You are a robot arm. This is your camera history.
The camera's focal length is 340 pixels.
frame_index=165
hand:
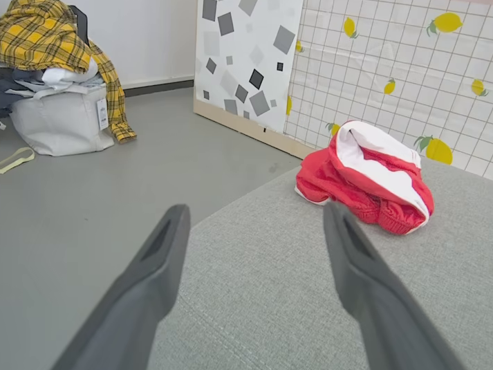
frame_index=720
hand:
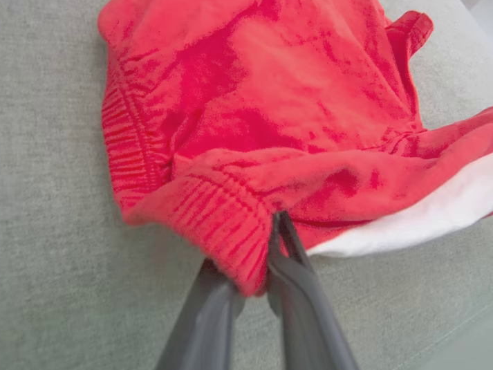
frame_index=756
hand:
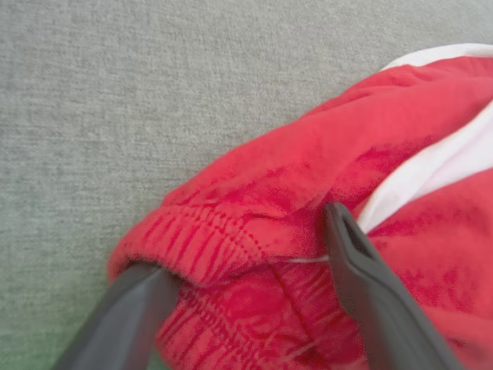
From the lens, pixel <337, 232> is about nine centimetres away.
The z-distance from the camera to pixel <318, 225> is eleven centimetres.
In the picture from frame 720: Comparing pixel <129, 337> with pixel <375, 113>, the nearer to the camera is pixel <129, 337>.
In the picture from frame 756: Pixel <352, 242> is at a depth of nine centimetres.
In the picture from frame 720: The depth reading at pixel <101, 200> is fourteen centimetres.
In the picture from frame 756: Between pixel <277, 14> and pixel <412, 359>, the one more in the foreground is pixel <412, 359>.
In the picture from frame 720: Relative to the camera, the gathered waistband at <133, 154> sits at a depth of fifteen centimetres.
